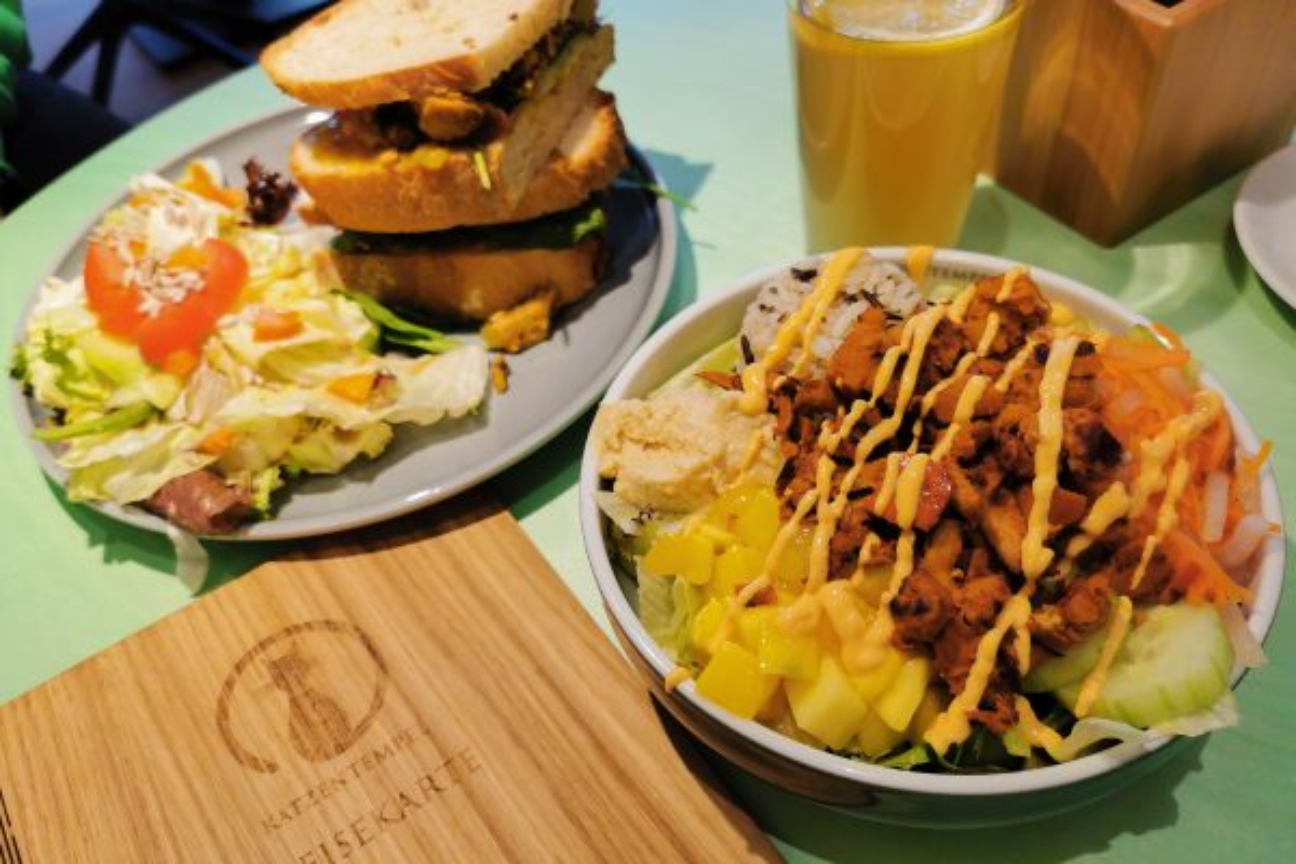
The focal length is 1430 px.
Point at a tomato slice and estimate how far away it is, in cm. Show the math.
Position in the image: (171, 316)
Edges: (91, 307), (238, 294)
Size in pixels = √((238 - 91)² + (307 - 294)²) = 148 px
Physical size ≈ 5.9 cm
Depth = focal length · physical size / size in pixels = 1430 · 5.9 / 148 = 57.0 cm
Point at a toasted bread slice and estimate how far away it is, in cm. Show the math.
Position in the image: (456, 178)
Edges: (314, 195), (625, 160)
Size in pixels = √((625 - 314)² + (195 - 160)²) = 313 px
Physical size ≈ 12.7 cm
Depth = focal length · physical size / size in pixels = 1430 · 12.7 / 313 = 58.0 cm
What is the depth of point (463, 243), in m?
0.591
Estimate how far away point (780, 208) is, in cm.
62.0
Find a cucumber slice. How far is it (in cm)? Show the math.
Position in the image: (1165, 668)
Edges: (1089, 713), (1227, 631)
Size in pixels = √((1227 - 1089)² + (713 - 631)²) = 161 px
Physical size ≈ 4.1 cm
Depth = focal length · physical size / size in pixels = 1430 · 4.1 / 161 = 36.4 cm
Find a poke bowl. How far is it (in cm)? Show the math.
Position in the image: (793, 690)
Edges: (579, 482), (1266, 631)
Size in pixels = √((1266 - 579)² + (631 - 482)²) = 703 px
Physical size ≈ 18.8 cm
Depth = focal length · physical size / size in pixels = 1430 · 18.8 / 703 = 38.2 cm
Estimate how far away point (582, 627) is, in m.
0.466
